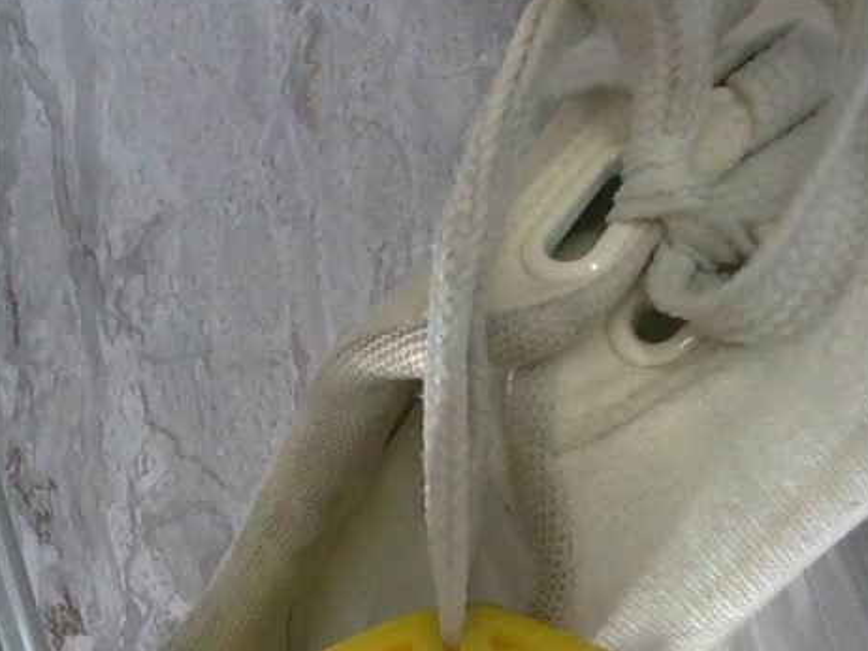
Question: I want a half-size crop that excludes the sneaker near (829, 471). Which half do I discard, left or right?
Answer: right

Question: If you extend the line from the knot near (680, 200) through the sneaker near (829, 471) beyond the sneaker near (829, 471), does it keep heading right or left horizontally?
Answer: right

